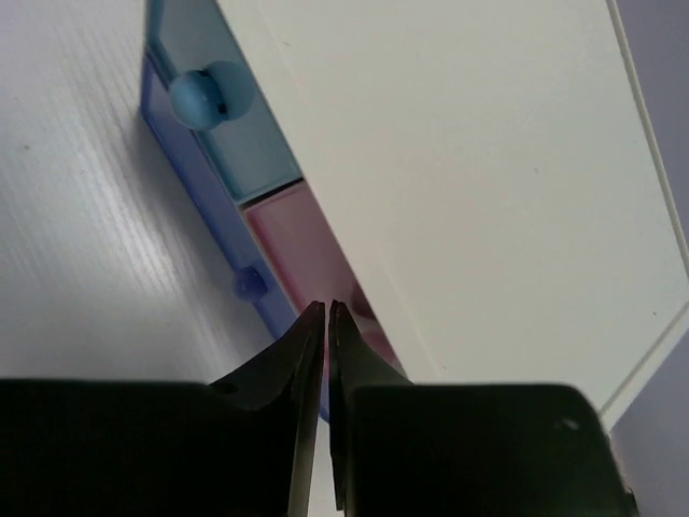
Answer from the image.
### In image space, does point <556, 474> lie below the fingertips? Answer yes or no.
yes

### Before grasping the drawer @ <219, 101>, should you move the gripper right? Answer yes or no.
no

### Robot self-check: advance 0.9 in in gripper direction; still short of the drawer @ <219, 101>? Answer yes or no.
yes

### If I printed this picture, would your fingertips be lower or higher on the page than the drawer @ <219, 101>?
lower

